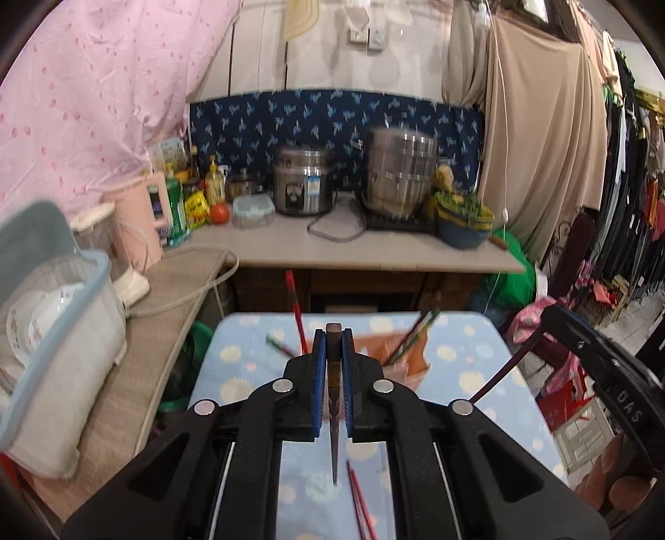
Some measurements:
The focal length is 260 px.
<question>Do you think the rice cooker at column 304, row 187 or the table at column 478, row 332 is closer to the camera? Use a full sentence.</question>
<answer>Of the rice cooker at column 304, row 187 and the table at column 478, row 332, the camera is closer to the table.</answer>
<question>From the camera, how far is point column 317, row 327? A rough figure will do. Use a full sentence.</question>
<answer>The picture puts point column 317, row 327 at a depth of 554 mm.</answer>
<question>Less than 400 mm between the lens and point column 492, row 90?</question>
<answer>no</answer>
